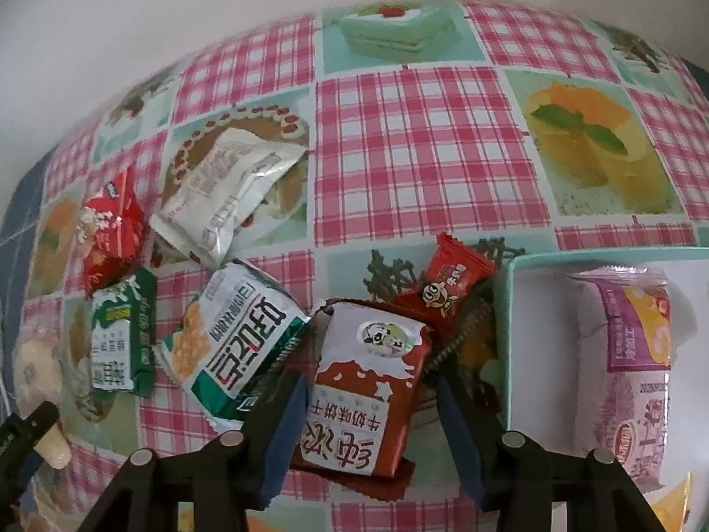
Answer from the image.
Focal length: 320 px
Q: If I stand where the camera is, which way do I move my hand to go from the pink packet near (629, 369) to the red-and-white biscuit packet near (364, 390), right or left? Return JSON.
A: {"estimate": "left"}
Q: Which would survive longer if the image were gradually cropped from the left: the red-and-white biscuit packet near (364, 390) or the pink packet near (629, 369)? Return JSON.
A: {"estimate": "the pink packet"}
